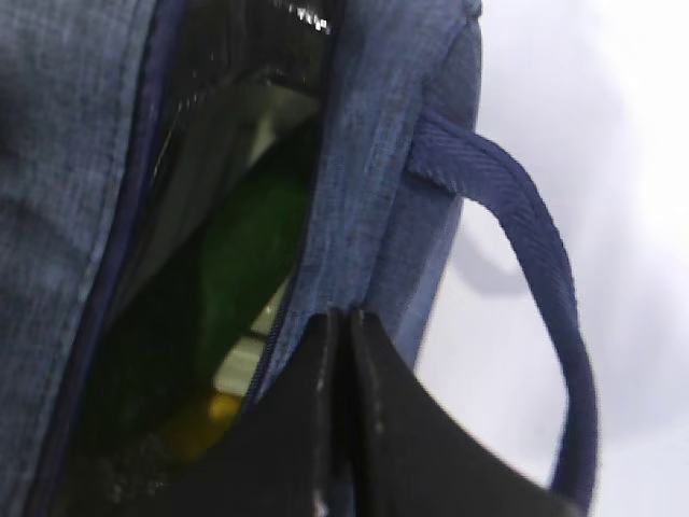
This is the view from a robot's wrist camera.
Input: in the picture how much farther away the surface at (284, 374) is than the surface at (292, 453)
Measure in inches. Format: JSON
Output: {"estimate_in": 0.9}
Input: Compute the depth of the surface at (468, 416) in camera coordinates. Measure in inches. Format: JSON
Output: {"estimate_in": 11.1}
Input: How far apart, point to point, are the surface at (284, 374) and the surface at (321, 489) (inches)? Format: JSON
Output: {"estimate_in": 1.2}
Input: Say the depth of the surface at (521, 280). Measure in inches. Format: JSON
Output: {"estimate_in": 11.6}
Input: Pick the farther one: the surface at (674, 295) or the surface at (321, 489). Format: JSON
Output: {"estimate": "surface at (674, 295)"}
